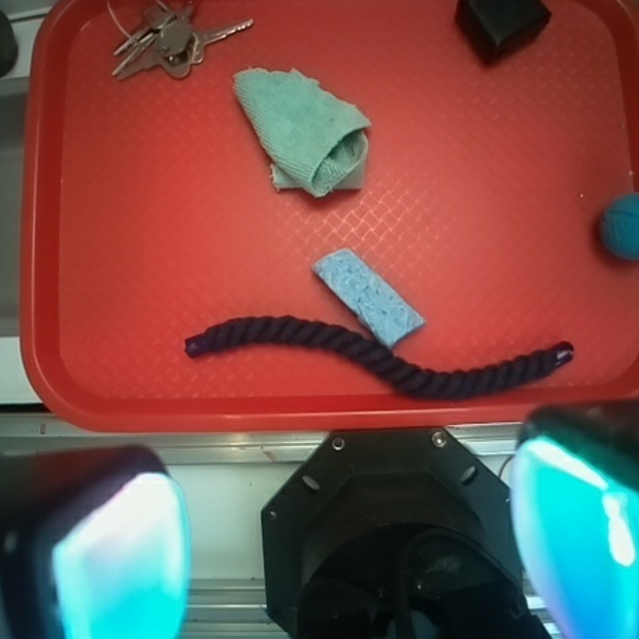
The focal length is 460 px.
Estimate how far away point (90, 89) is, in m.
0.314
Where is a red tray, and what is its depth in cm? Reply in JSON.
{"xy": [140, 249], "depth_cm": 30.9}
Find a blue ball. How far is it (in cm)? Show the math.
Location: (636, 227)
Endpoints: (637, 193), (637, 260)
Apparent size = 260 - 193 = 67 px
Actual size ≈ 4.4 cm
Distance from the camera = focal length × actual size / apparent size = 460 × 4.4 / 67 = 30.2 cm
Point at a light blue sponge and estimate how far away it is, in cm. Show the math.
Location: (368, 295)
Endpoints: (326, 254), (408, 336)
Apparent size = √((408 - 326)² + (336 - 254)²) = 116 px
Actual size ≈ 7.5 cm
Distance from the camera = focal length × actual size / apparent size = 460 × 7.5 / 116 = 29.7 cm
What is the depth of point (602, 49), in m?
0.322
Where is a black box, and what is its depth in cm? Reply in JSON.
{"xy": [502, 13], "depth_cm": 29.9}
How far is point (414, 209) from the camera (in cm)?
31.3
